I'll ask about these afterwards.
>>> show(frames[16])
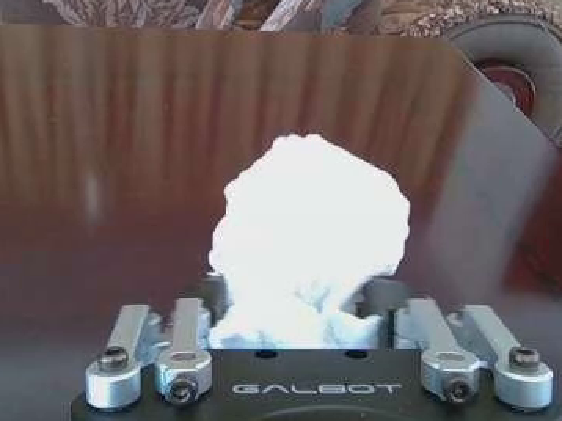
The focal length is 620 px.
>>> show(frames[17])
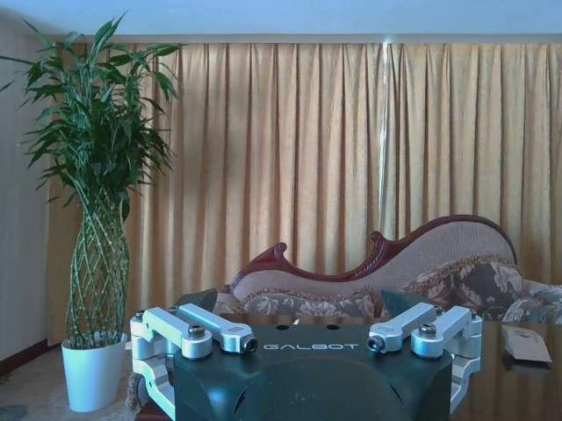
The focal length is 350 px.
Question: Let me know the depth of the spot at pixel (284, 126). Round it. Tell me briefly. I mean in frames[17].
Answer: 258 centimeters or so.

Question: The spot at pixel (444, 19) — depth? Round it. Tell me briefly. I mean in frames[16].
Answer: Roughly 81 centimeters from the viewpoint.

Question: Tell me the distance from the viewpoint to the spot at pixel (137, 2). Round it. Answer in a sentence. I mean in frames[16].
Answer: It's about 120 centimeters away.

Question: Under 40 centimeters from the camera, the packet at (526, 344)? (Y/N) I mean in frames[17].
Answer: N

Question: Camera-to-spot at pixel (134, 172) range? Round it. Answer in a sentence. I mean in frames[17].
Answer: That's 184 centimeters.

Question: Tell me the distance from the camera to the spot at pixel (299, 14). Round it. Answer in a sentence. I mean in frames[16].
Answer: The camera is 81 centimeters from the spot at pixel (299, 14).

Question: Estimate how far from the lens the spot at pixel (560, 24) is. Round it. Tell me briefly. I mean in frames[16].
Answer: Roughly 85 centimeters from the viewpoint.

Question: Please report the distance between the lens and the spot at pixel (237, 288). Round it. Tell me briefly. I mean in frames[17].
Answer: Roughly 199 centimeters.

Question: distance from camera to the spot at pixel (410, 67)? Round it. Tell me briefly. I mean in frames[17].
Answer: Looks like 258 centimeters.

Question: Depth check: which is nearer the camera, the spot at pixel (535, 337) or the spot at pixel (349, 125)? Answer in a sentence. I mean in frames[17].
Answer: The spot at pixel (535, 337) is in front.

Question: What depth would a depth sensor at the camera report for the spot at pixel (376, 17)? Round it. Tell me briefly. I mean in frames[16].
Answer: Estimated at 78 centimeters.

